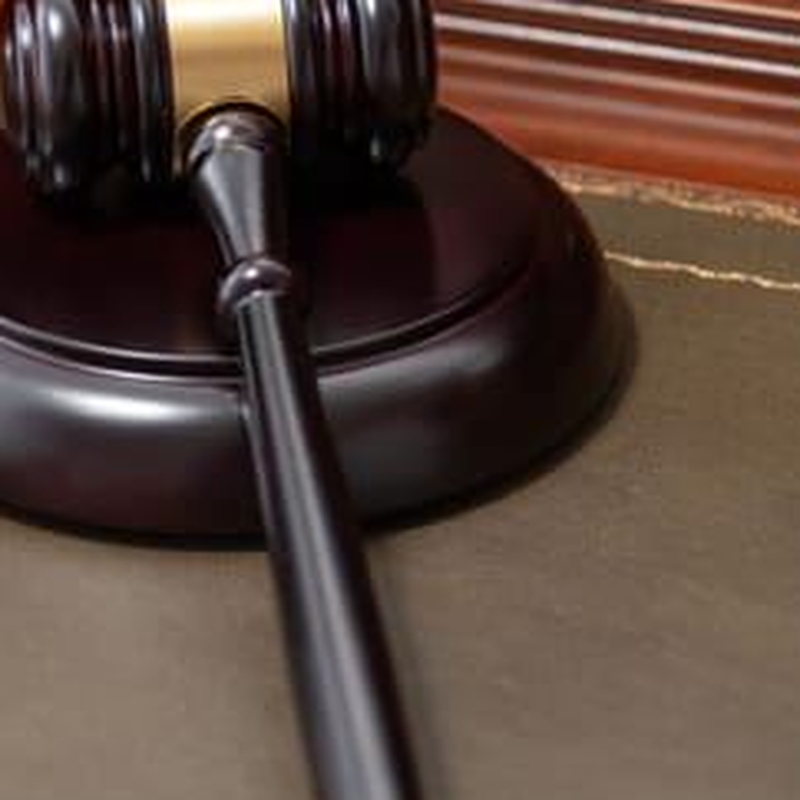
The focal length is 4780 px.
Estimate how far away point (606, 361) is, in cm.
97.3
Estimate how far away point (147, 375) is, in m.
0.937
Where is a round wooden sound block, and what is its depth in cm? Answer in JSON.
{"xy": [160, 378], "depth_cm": 93.5}
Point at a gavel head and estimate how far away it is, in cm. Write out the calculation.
Pixel: (213, 57)
Edges: (1, 80), (431, 38)
Apparent span = √((431 - 1)² + (80 - 38)²) = 432 px
Physical span ≈ 8.6 cm
Depth = focal length · physical span / apparent span = 4780 · 8.6 / 432 = 95.2 cm
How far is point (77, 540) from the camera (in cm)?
94.8
